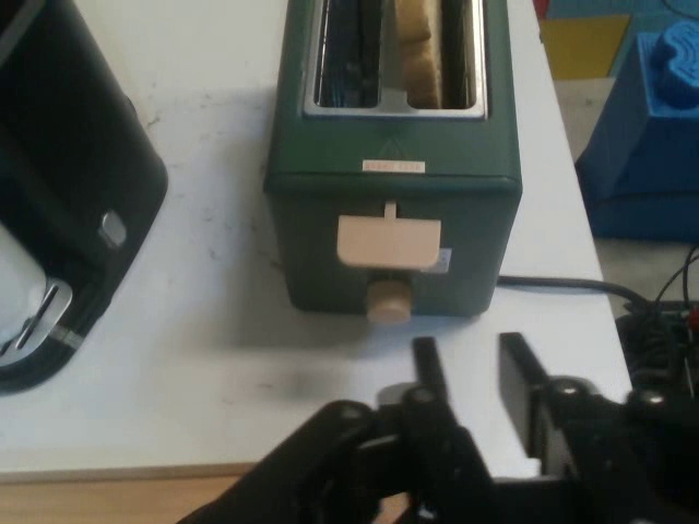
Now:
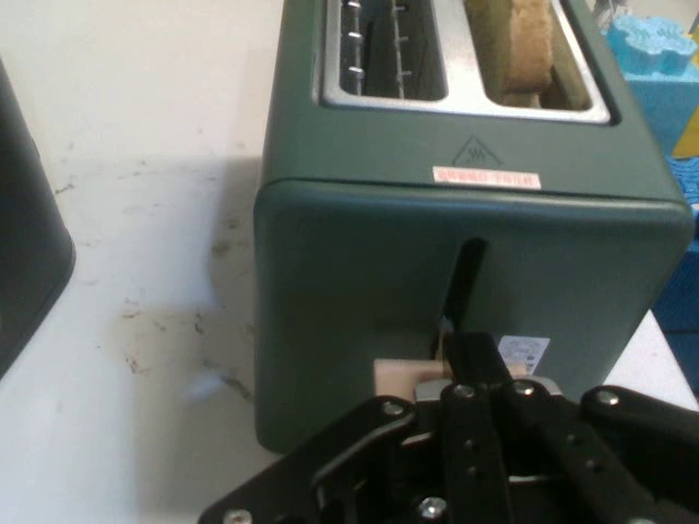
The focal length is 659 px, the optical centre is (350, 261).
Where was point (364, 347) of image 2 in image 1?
hidden
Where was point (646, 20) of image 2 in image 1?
out of view
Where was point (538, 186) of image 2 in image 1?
[423, 170]
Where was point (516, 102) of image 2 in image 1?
[424, 103]
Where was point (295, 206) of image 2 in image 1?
[284, 189]
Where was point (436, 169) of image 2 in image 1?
[364, 162]
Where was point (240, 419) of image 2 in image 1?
[282, 288]
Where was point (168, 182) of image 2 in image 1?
[227, 112]
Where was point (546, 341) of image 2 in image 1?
[450, 250]
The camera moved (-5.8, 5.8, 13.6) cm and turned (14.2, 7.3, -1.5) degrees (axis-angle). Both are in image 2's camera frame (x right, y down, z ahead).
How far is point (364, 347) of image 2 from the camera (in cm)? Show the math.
Same point in image 1: hidden, so can't triangulate
Depth by eye ≈ 22.6 cm
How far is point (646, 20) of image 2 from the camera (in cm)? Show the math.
Same point in image 1: out of view, so can't triangulate
Depth by eye ≈ 107.9 cm
